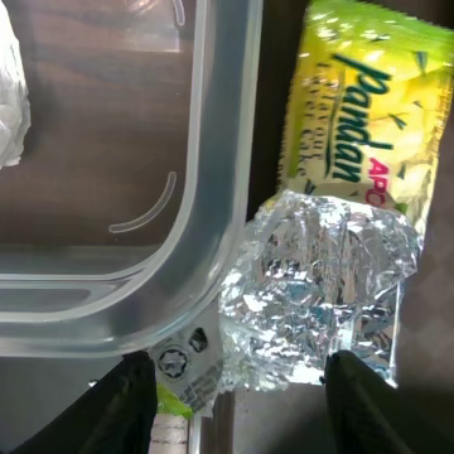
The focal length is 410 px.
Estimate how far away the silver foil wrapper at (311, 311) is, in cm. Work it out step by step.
Real size ≈ 6.4 cm
Opposite edges: (297, 382), (336, 198)
Apparent size = √((336 − 297)² + (382 − 198)²) = 188 px
Depth = focal length × real size ÷ apparent size = 410 × 6.4 ÷ 188 = 14.0 cm
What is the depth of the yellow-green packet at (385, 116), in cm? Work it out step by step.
Real size ≈ 5.4 cm
Opposite edges: (290, 93), (441, 130)
Apparent size = √((441 − 290)² + (130 − 93)²) = 155 px
Depth = focal length × real size ÷ apparent size = 410 × 5.4 ÷ 155 = 14.3 cm
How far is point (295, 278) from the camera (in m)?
0.140
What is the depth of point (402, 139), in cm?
14.1
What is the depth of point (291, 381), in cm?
13.9
